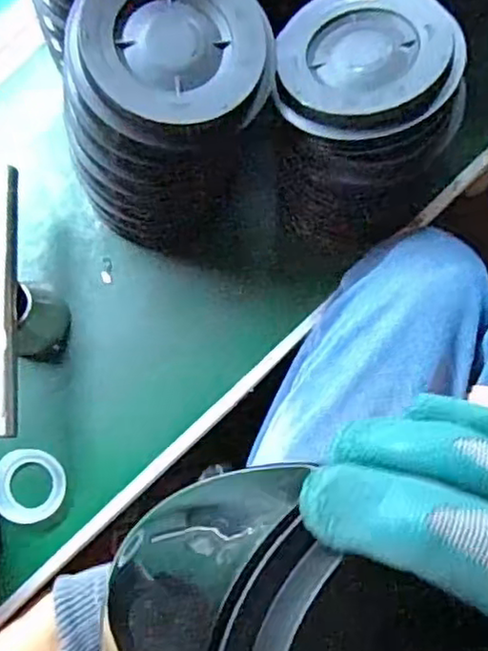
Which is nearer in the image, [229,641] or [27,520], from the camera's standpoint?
[229,641]

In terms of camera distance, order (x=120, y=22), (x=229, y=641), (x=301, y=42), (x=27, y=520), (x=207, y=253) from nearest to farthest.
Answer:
(x=229, y=641) < (x=120, y=22) < (x=301, y=42) < (x=27, y=520) < (x=207, y=253)

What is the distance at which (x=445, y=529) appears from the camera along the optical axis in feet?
0.421

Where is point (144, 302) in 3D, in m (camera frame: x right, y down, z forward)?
(-0.084, -0.017, 0.554)

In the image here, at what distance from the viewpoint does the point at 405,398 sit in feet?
1.457

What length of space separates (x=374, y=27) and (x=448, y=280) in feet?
0.557

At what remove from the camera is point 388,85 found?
1.399 feet

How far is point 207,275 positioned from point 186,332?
50 millimetres

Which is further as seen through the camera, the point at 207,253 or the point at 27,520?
the point at 207,253

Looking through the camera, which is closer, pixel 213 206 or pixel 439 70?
pixel 439 70

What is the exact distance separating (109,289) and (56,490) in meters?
0.169

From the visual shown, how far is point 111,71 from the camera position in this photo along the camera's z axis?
0.396 metres

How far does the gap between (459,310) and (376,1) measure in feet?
0.682

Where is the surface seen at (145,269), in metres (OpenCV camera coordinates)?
(-0.082, -0.045, 0.554)

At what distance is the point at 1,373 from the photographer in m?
0.474

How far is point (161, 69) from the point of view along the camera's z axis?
40.6 cm

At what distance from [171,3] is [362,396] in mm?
271

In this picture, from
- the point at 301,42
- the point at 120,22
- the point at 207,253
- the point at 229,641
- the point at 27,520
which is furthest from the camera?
the point at 207,253

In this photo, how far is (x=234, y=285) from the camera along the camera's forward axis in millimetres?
560

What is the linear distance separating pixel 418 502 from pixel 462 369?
350 mm

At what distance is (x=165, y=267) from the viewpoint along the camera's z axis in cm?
55.6

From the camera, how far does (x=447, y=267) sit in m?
0.467

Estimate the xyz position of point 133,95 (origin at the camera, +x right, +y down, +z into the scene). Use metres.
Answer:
(-0.064, -0.130, 0.396)
